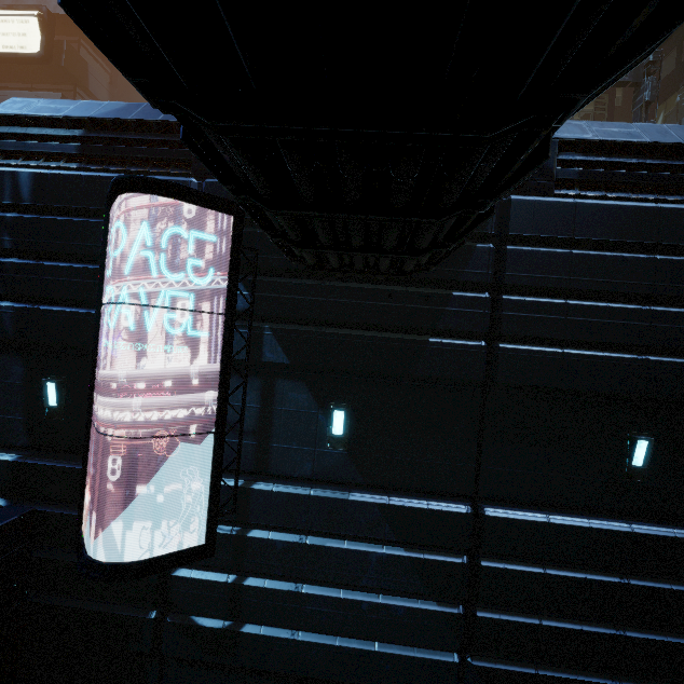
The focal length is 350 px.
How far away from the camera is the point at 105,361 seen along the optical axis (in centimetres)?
727

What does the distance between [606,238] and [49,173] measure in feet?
36.6

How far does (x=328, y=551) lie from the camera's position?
264 inches

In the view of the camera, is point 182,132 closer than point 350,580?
Yes

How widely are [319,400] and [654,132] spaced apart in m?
8.87

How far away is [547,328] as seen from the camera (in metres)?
6.47

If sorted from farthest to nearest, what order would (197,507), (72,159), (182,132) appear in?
(72,159) → (197,507) → (182,132)

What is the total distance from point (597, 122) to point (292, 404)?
8.87 meters

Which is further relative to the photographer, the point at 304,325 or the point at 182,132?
the point at 304,325

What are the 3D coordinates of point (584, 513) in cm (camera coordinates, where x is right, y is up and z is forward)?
(473, -334, 674)

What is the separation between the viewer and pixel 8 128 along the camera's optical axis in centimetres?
776

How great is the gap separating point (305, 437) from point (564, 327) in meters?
5.39

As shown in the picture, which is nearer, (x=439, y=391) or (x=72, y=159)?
(x=439, y=391)

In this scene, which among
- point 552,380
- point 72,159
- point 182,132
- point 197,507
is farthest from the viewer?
point 72,159

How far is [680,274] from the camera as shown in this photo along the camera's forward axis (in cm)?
632

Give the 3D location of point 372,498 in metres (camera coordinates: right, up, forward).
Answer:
(0.59, -3.04, 6.69)

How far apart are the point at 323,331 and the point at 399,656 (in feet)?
20.9

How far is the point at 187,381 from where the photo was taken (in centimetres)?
729

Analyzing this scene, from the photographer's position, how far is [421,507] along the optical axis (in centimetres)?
659

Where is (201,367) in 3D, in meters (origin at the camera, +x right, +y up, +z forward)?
(-2.91, -0.52, 7.13)

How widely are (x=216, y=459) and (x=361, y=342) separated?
3490 mm

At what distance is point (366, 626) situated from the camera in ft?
21.8

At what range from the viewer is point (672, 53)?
788 inches
